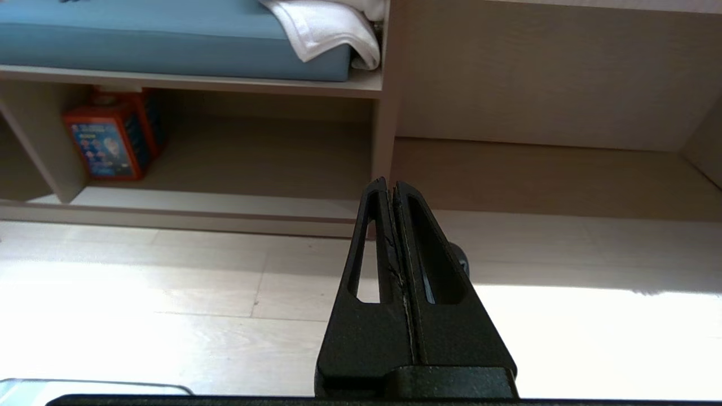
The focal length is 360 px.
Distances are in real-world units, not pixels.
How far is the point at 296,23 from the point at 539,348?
0.836 metres

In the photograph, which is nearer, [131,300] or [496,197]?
[131,300]

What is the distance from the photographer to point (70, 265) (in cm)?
88.2

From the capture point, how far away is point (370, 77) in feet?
2.472

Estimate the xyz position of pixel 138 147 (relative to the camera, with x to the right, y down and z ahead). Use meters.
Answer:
(-0.621, -0.154, 0.997)

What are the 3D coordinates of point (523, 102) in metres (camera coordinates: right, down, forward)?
(0.562, -0.353, 1.277)

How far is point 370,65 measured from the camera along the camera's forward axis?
0.755 m

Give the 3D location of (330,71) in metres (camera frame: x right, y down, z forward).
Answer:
(-0.065, -0.260, 0.718)

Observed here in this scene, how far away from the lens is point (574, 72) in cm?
119.7

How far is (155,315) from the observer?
2.614 ft

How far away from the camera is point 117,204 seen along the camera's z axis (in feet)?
3.095

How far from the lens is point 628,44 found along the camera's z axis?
1.132 m

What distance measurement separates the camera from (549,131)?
4.426ft

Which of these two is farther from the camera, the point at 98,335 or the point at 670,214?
the point at 670,214

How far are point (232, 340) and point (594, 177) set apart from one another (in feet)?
4.046

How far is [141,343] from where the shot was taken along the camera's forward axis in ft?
2.452

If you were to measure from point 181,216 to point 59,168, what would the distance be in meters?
0.310

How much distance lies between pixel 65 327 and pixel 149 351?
20.3 cm

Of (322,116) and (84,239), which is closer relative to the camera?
(84,239)

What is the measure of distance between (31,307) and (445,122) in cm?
128.1

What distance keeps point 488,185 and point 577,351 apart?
0.558 metres
